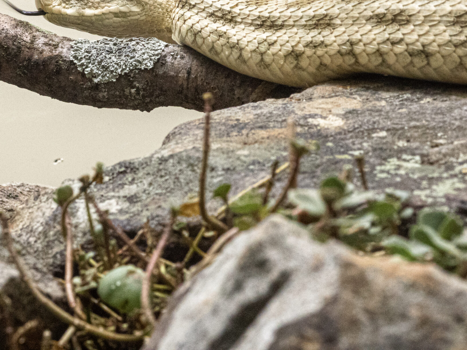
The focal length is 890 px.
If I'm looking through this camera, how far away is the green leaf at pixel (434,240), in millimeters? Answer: 300 millimeters
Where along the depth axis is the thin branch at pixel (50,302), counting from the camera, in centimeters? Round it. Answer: 34 centimeters
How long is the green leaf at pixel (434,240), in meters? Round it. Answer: 0.02 meters
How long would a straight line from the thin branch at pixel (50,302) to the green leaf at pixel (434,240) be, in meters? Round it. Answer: 0.14 meters
